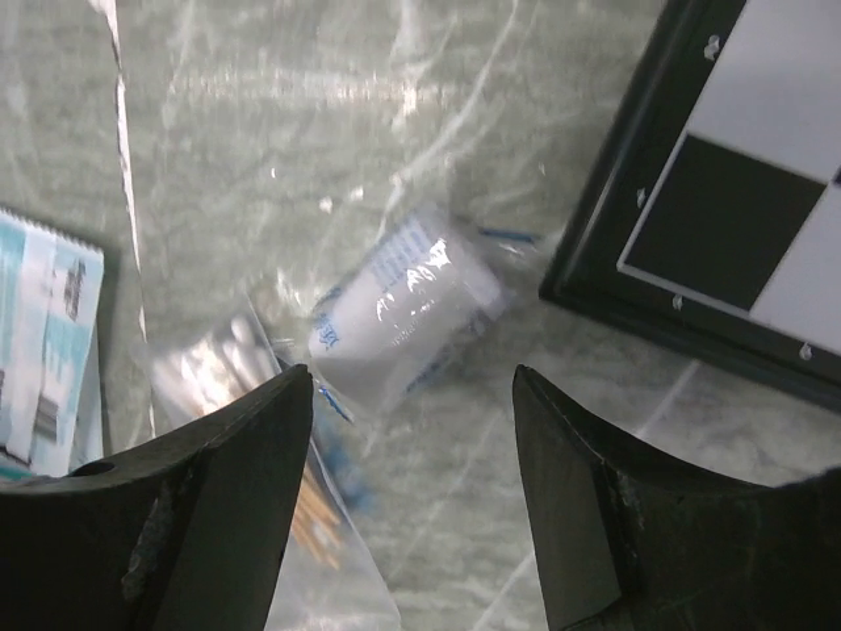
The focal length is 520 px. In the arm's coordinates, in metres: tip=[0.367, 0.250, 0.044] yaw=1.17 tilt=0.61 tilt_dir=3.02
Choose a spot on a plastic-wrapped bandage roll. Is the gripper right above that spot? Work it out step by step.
Plastic-wrapped bandage roll: at (401, 303)
Spot straight below the gripper: (412, 376)
Gap right in the picture ≈ -0.003 m
Gap up in the picture ≈ 0.022 m
Picture right, in the arm's axes = (cos(yaw), sin(yaw)) = (cos(1.17), sin(1.17)) = (0.390, 0.921)
Picture up, in the arm's axes = (-sin(yaw), cos(yaw)) = (-0.921, 0.390)
Move = gap right × picture right + gap up × picture up = -0.003 × (0.390, 0.921) + 0.022 × (-0.921, 0.390) = (-0.021, 0.006) m
Target = tip + move = (0.367, 0.250) + (-0.021, 0.006) = (0.346, 0.256) m
Distance to move = √((-0.021)² + 0.006²) = 0.022 m
Lined up (within 0.02 m)? 0.022 ≥ 0.02, so no
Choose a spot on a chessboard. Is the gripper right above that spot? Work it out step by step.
Chessboard: at (736, 224)
Spot straight below the gripper: (412, 376)
Gap right in the picture ≈ 0.081 m
Gap up in the picture ≈ 0.044 m
Picture right, in the arm's axes = (cos(yaw), sin(yaw)) = (cos(1.17), sin(1.17)) = (0.390, 0.921)
Picture up, in the arm's axes = (-sin(yaw), cos(yaw)) = (-0.921, 0.390)
Move = gap right × picture right + gap up × picture up = 0.081 × (0.390, 0.921) + 0.044 × (-0.921, 0.390) = (-0.009, 0.092) m
Target = tip + move = (0.367, 0.250) + (-0.009, 0.092) = (0.358, 0.342) m
Distance to move = √((-0.009)² + 0.092²) = 0.092 m
Lined up (within 0.02 m)? 0.092 ≥ 0.02, so no
